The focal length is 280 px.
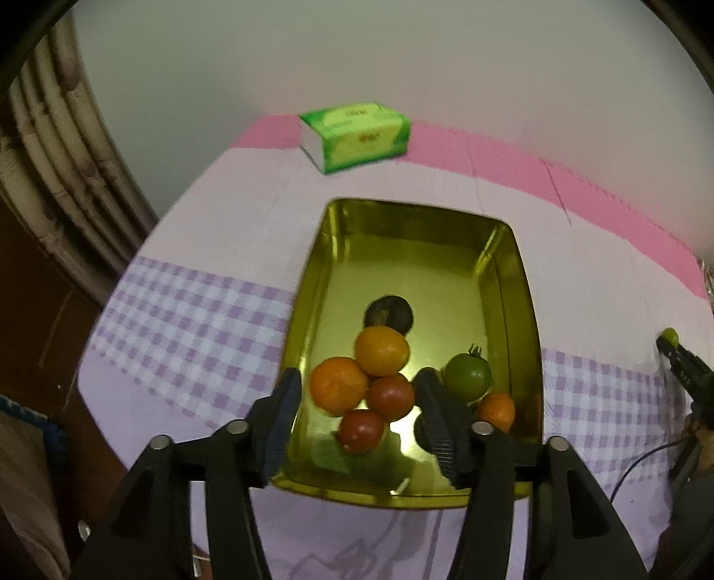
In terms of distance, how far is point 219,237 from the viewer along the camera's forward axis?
0.281 meters

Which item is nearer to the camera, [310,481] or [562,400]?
[310,481]

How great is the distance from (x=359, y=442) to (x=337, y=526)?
0.238 ft

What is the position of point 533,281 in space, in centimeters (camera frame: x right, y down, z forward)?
(18.7, -2.0, 25.1)

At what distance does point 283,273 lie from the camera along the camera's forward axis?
0.253m

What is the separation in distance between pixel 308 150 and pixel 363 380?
1.088 ft

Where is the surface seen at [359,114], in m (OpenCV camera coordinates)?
(0.000, -0.248, 0.308)

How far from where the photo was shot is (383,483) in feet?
0.538

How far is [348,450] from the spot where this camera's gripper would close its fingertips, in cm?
7.4

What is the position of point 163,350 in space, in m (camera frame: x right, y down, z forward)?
(-0.188, 0.048, 0.213)

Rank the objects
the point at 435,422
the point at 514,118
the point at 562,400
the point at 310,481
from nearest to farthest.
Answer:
the point at 435,422
the point at 310,481
the point at 562,400
the point at 514,118

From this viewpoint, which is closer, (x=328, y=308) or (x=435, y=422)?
(x=435, y=422)

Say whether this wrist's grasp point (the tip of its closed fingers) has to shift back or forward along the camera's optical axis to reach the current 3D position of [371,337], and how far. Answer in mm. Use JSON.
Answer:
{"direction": "forward", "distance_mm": 46}

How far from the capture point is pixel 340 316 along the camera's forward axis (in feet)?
0.754

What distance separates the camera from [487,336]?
0.723 feet

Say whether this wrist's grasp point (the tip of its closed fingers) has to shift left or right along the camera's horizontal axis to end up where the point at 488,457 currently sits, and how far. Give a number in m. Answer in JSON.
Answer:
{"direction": "right", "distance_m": 0.036}

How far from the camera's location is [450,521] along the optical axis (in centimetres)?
14.5

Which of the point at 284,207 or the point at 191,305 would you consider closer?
the point at 191,305

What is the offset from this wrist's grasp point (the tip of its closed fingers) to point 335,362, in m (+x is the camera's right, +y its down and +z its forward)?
(-0.015, 0.007, 0.049)

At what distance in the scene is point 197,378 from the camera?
0.201m

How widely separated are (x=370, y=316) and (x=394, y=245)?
94mm

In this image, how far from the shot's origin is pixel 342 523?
5.80 inches

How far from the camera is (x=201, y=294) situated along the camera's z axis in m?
0.243

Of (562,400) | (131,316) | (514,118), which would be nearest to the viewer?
(562,400)

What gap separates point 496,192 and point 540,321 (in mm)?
198

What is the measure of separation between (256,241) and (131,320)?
6.80 inches

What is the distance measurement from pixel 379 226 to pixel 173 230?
265 millimetres
